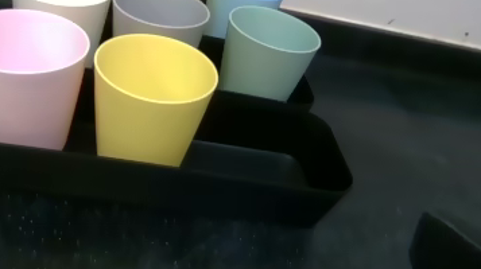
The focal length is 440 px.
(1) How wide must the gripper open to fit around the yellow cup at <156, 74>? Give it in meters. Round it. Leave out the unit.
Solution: 0.06
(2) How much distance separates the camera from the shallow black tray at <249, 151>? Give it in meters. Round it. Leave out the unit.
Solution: 0.36
